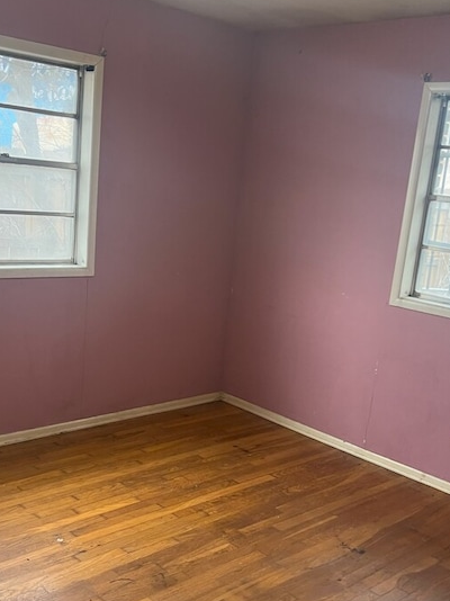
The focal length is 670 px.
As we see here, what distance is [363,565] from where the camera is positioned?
112 inches

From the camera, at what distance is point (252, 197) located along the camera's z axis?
4.64m

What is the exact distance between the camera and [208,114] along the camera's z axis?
440 centimetres

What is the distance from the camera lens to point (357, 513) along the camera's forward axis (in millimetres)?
3323

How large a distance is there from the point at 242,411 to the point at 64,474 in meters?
1.61

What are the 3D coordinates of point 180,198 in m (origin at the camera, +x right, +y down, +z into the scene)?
(-0.29, -0.65, 4.34)

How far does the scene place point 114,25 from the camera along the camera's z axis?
380cm

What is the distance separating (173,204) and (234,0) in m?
1.22

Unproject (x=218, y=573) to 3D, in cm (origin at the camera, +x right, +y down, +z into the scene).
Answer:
(-2, 111, 268)

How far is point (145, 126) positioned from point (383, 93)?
138 cm

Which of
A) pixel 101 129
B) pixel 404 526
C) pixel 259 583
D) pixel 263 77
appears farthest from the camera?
pixel 263 77

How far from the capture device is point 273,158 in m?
4.51

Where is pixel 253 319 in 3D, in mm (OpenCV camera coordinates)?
(198, 132, 4688)

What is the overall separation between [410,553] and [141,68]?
297 centimetres

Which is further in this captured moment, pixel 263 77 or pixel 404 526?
pixel 263 77

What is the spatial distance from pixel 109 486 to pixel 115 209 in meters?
1.62

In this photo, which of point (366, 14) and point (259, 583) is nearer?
point (259, 583)

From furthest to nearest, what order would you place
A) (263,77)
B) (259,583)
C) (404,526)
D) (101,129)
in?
1. (263,77)
2. (101,129)
3. (404,526)
4. (259,583)

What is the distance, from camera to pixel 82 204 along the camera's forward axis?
3.88 metres

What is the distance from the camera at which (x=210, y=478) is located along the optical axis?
141 inches

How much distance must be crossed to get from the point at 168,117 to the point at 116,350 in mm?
1469

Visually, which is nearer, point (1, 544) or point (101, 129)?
point (1, 544)

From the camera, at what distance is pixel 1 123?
351 centimetres
